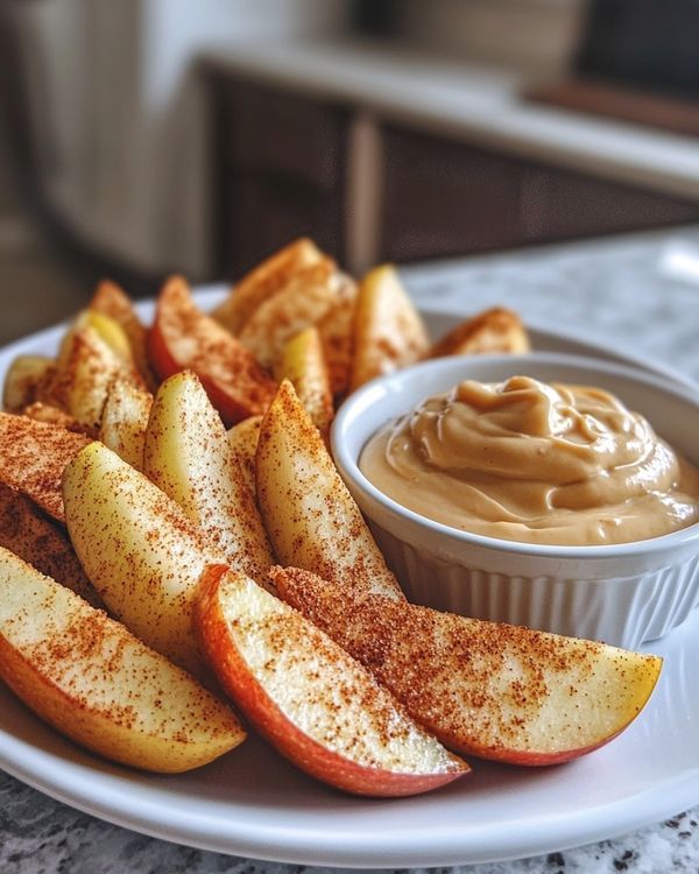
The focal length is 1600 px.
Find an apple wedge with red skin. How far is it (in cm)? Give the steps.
Pixel: (481, 672)
Opposite edges: (275, 585), (628, 721)
Span in pixels = √((628 - 275)² + (721 - 585)²) = 378 px
Real span ≈ 7.0 cm
Distance = focal length · real span / span in pixels = 1600 · 7.0 / 378 = 29.6 cm
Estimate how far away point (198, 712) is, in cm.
28.4
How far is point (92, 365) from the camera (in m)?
0.382
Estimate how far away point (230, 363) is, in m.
0.398
